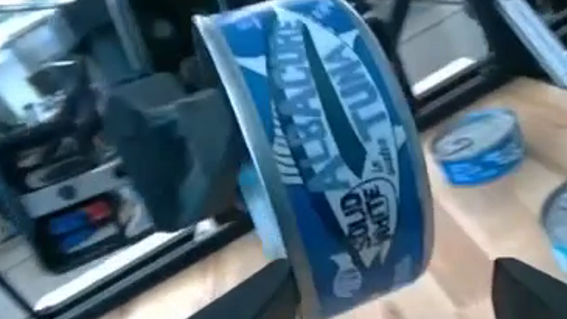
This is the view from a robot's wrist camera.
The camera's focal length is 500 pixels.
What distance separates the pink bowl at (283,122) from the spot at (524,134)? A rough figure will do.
Not visible

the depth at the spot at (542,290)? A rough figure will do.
0.08 m

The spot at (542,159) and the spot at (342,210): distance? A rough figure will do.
0.37 m

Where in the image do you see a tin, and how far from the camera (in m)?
(320,145), 0.11 m

